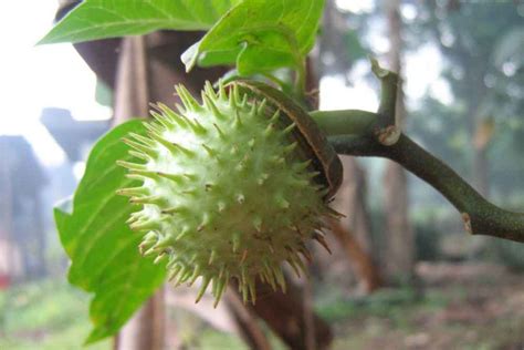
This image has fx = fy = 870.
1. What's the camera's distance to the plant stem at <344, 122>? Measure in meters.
0.174 m.
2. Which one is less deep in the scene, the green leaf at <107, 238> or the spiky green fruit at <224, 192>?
The spiky green fruit.
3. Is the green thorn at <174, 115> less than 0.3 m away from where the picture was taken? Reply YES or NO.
YES.
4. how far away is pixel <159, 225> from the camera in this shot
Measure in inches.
6.5 in.
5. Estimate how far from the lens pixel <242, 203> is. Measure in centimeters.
16.0 cm.
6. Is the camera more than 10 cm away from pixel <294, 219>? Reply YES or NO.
YES.
